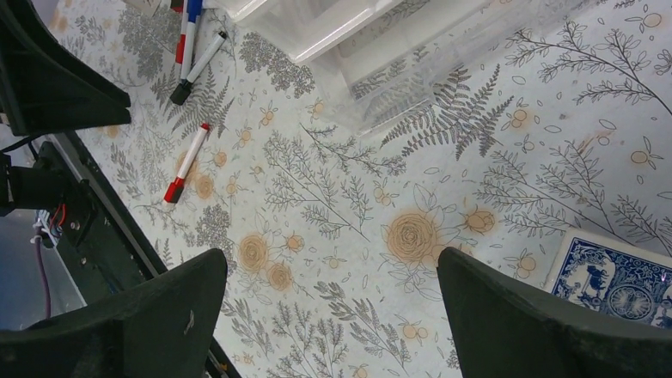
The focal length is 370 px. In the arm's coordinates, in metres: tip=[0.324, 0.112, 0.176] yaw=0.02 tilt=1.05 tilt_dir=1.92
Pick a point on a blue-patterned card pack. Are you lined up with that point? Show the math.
Blue-patterned card pack: at (627, 279)
Going straight down, the gripper lands at: (438, 249)
Offset right in the picture ~ 0.120 m
Offset up in the picture ~ -0.017 m
Picture right, in the arm's axes = (cos(yaw), sin(yaw)) = (cos(0.02), sin(0.02)) = (1.000, 0.020)
Picture up, in the arm's axes = (-sin(yaw), cos(yaw)) = (-0.020, 1.000)
Move = offset right * picture right + offset up * picture up = 0.120 * (1.000, 0.020) + (-0.017) * (-0.020, 1.000) = (0.120, -0.015) m
Target = tip + move = (0.324, 0.112) + (0.120, -0.015) = (0.444, 0.097) m
Distance to move = sqrt(0.120**2 + (-0.015)**2) = 0.121 m
Lined up (within 0.02 m)? 0.121 >= 0.02, so no
